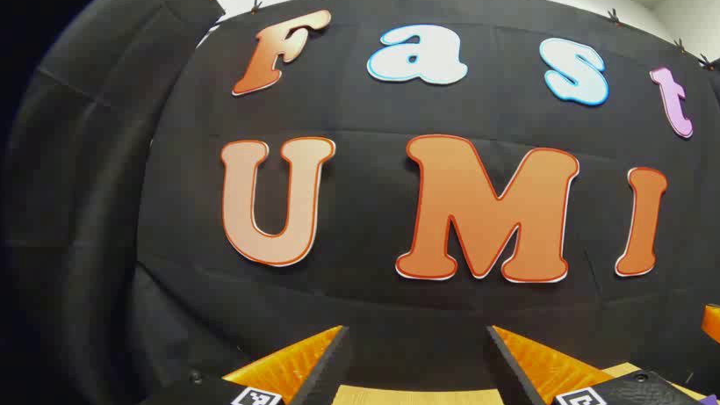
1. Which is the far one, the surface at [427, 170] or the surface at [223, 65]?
When the surface at [427, 170] and the surface at [223, 65] are compared by camera distance, the farther is the surface at [223, 65].
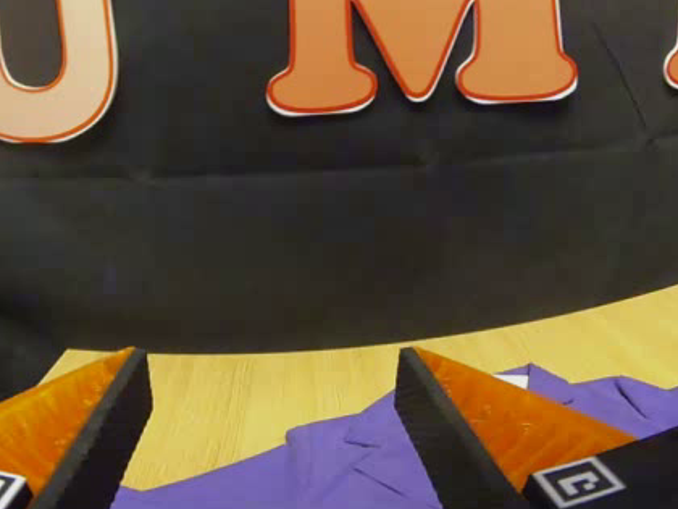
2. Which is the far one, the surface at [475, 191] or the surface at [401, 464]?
When the surface at [475, 191] and the surface at [401, 464] are compared by camera distance, the farther is the surface at [475, 191].
